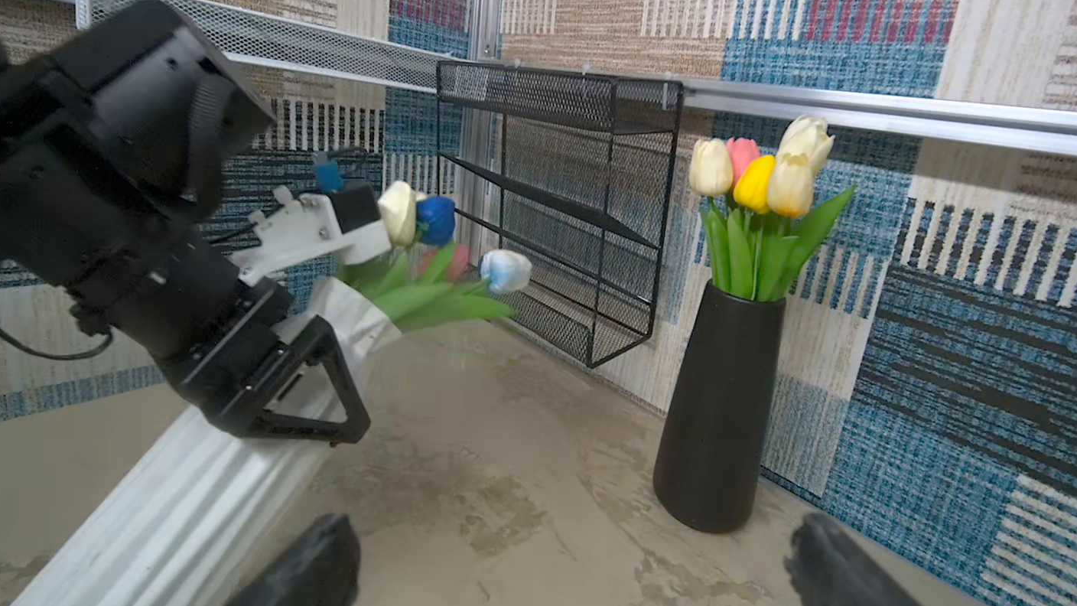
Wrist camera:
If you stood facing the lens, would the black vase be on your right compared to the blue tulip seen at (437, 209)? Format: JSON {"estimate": "no"}
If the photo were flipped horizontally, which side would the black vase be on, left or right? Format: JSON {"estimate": "left"}
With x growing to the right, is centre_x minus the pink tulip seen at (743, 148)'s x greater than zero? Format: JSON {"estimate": "no"}
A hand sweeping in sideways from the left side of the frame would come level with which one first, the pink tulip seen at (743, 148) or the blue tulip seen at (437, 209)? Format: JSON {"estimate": "the blue tulip"}
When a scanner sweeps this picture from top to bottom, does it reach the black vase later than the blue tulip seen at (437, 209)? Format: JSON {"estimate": "yes"}
